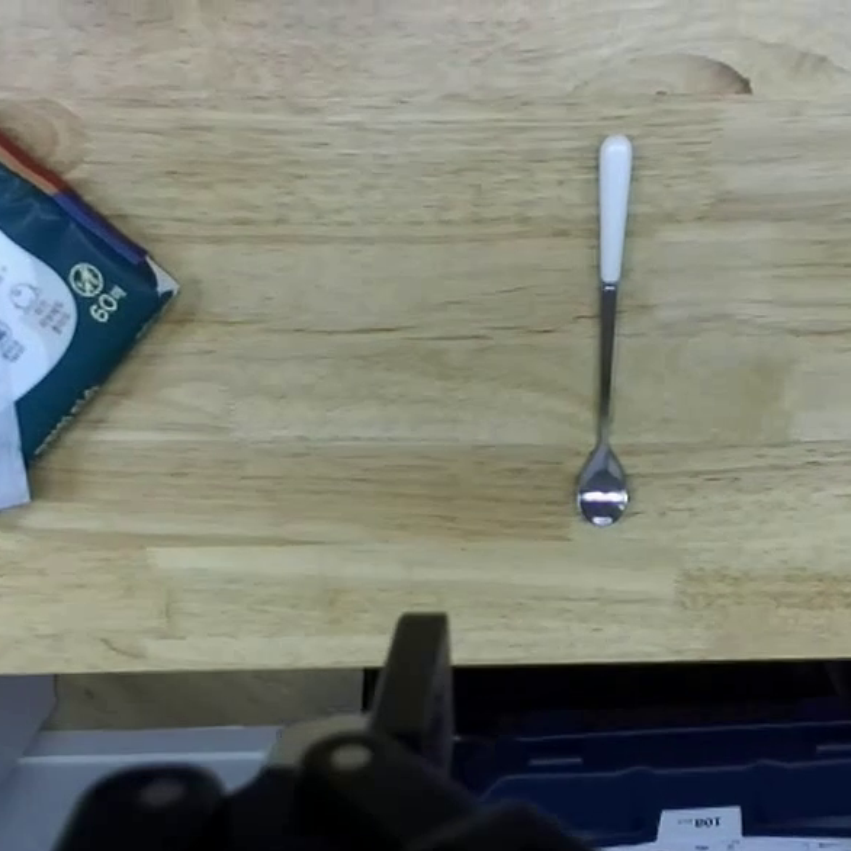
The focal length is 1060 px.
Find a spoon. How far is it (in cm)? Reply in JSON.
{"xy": [599, 481], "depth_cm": 49.8}
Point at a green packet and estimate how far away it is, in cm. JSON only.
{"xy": [82, 292], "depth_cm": 44.3}
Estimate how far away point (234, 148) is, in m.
0.446
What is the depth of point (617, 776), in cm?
85.7
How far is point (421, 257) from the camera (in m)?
0.467
